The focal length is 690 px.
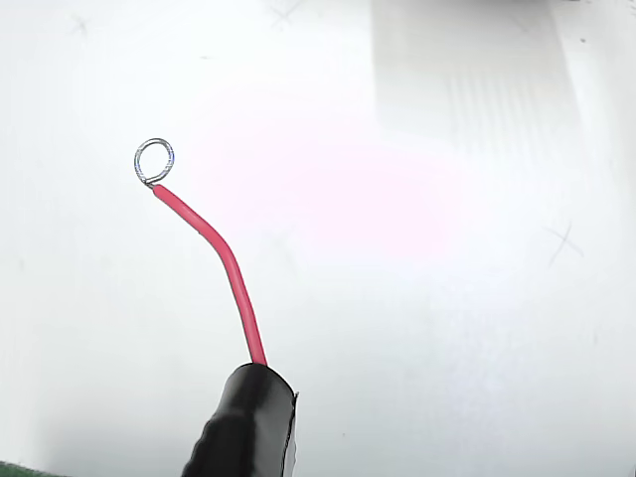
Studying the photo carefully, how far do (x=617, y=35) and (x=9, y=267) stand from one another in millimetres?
303

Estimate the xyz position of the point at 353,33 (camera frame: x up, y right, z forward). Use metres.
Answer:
(0.095, 0.008, 0.300)

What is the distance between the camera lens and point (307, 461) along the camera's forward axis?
22.4cm

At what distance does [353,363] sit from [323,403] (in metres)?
0.018

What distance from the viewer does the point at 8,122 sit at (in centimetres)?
28.9

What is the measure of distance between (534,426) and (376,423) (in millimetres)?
57

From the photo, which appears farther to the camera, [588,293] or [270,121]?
[270,121]

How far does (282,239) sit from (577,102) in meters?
0.143

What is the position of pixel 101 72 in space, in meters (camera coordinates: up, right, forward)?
(0.080, -0.111, 0.298)

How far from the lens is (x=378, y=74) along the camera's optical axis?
0.951 feet

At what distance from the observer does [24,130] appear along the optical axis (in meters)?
0.286

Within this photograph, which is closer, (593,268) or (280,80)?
(593,268)

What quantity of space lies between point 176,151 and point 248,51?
0.060m

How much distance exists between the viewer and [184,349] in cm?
24.2

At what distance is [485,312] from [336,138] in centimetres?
9.2

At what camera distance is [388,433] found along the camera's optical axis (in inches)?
8.95

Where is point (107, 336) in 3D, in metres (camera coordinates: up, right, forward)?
(-0.036, -0.087, 0.245)

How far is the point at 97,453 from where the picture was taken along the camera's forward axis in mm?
226

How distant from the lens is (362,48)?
29.6cm

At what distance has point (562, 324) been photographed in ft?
0.790

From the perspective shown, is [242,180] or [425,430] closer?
[425,430]
